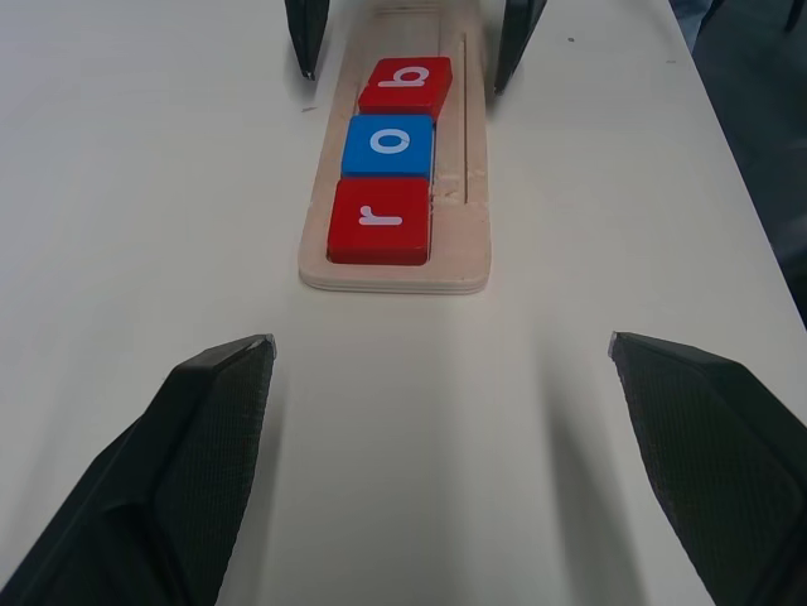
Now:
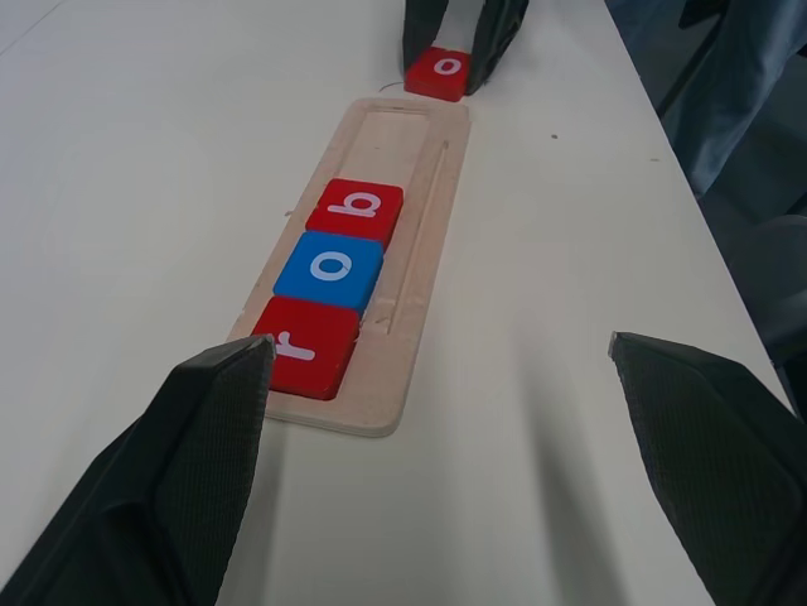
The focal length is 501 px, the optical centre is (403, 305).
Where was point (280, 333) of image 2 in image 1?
[361, 208]
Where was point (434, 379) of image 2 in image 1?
[512, 235]
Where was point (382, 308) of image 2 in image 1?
[448, 183]
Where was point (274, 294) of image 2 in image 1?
[341, 176]
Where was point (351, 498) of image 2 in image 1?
[465, 342]
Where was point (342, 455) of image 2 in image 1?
[445, 309]
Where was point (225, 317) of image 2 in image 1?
[289, 210]
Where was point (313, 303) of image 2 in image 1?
[383, 179]
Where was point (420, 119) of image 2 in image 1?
[428, 15]
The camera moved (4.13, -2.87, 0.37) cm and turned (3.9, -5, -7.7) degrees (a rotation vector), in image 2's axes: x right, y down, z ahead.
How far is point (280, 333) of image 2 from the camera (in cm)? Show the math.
Match in image 1: (361, 208)
Lens distortion: small
With the camera's turn undone = (361, 208) rotated by (-3.9, 5, 7.7) degrees = (416, 241)
Disparity in x = 416 − 280 = 136 px
Pixels from centre = 416 − 403 = 13 px
Depth = (focal length × move right − pixels from centre × move ahead) ÷ disparity = (501 × 4.13 − 13 × 0.37) ÷ 136 = (2069.13 − 4.81) ÷ 136 = 2064.32 ÷ 136 = 15.2 cm
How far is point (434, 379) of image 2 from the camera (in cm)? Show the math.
Match in image 1: (512, 235)
Lens distortion: small
With the camera's turn undone = (512, 235) rotated by (-3.9, 5, 7.7) degrees = (564, 287)
Disparity in x = 564 − 434 = 130 px
Pixels from centre = 564 − 403 = 161 px
Depth = (focal length × move right − pixels from centre × move ahead) ÷ disparity = (501 × 4.13 − 161 × 0.37) ÷ 130 = (2069.13 − 59.57) ÷ 130 = 2009.56 ÷ 130 = 15.5 cm
